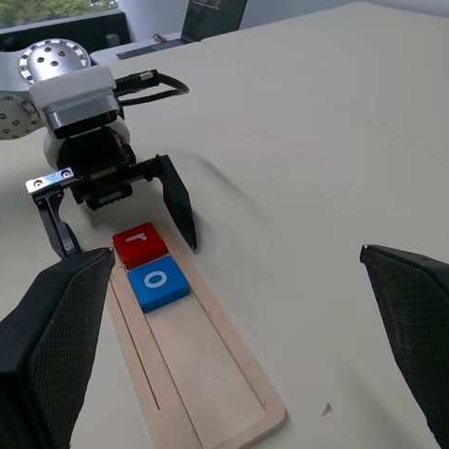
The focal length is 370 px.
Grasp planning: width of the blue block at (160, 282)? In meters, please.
It measures about 0.032 m.

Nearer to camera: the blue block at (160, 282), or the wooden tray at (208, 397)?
Going with the wooden tray.

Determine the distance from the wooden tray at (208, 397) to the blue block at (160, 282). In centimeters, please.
My estimate is 7.7 cm.

